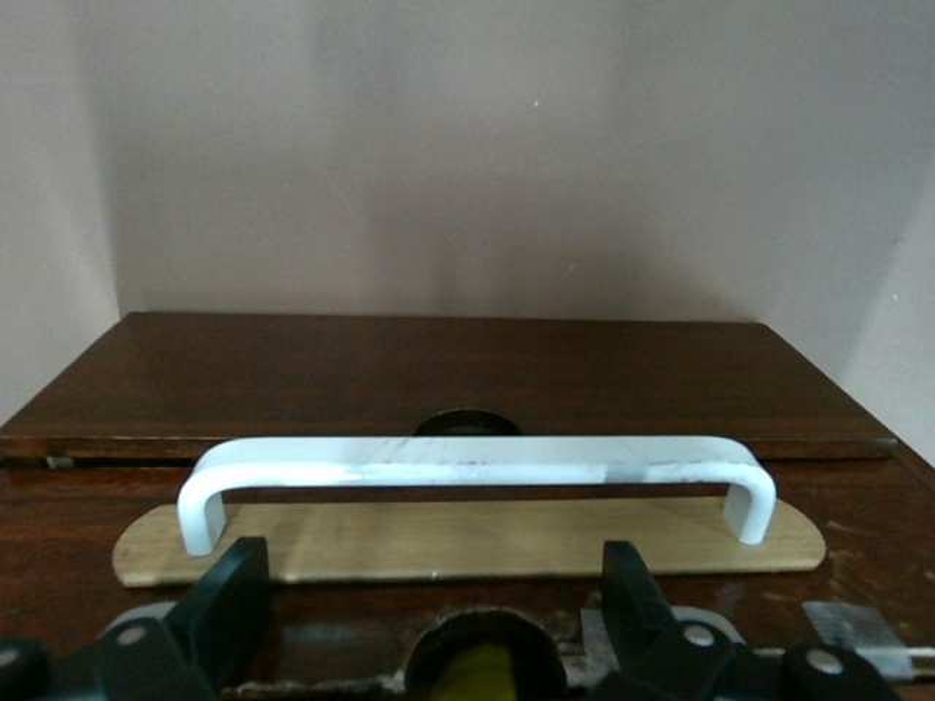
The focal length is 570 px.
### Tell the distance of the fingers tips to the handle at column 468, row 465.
3.7 cm

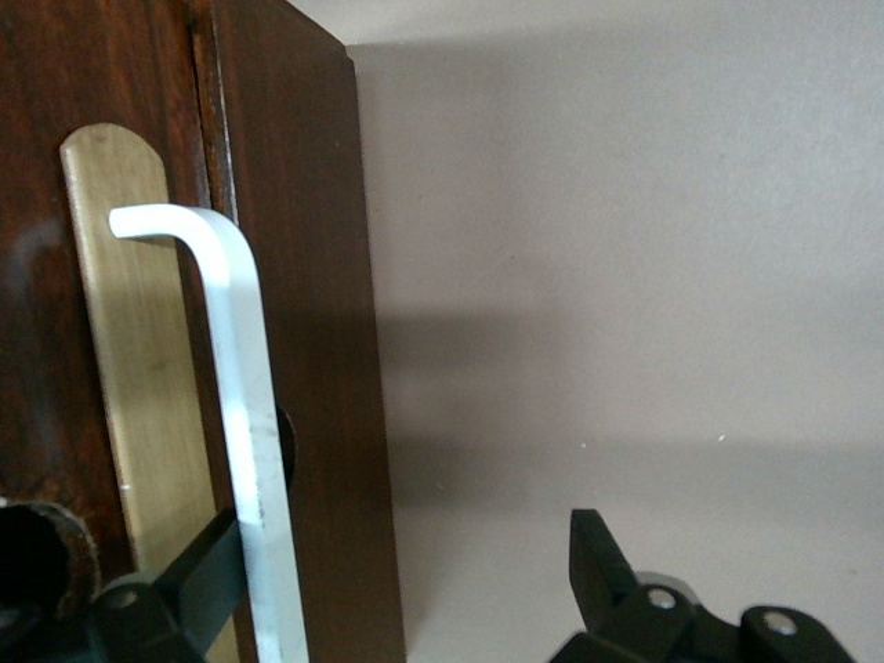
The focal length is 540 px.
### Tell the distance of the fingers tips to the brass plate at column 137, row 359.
9.3 cm

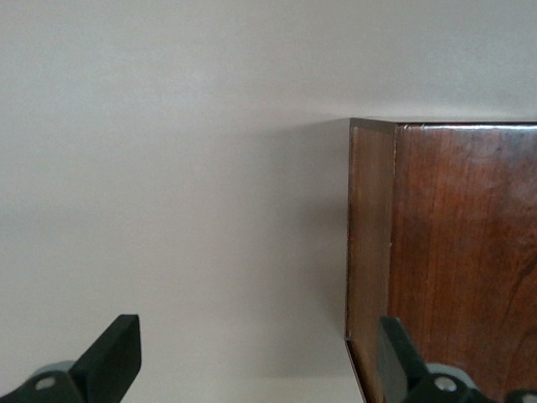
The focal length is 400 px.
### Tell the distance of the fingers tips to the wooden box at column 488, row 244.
30.0 cm

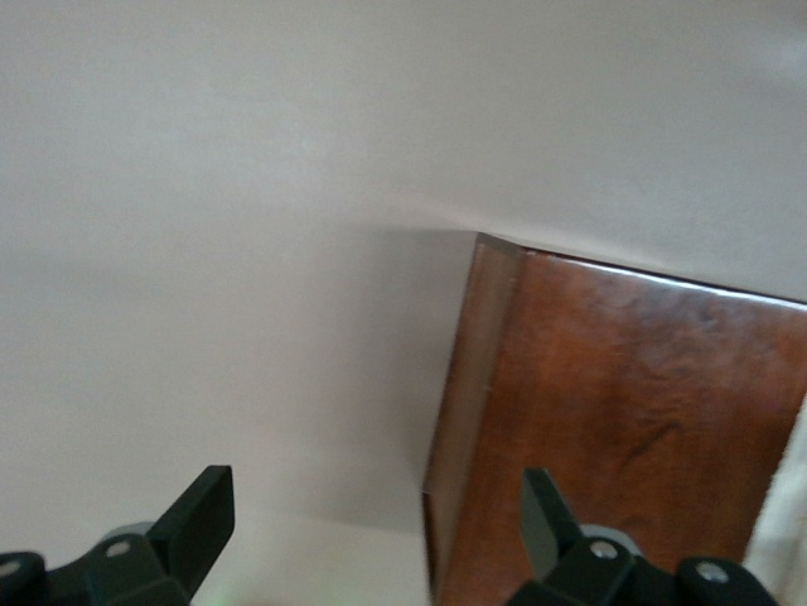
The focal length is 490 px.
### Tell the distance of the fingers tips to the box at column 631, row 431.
30.3 cm

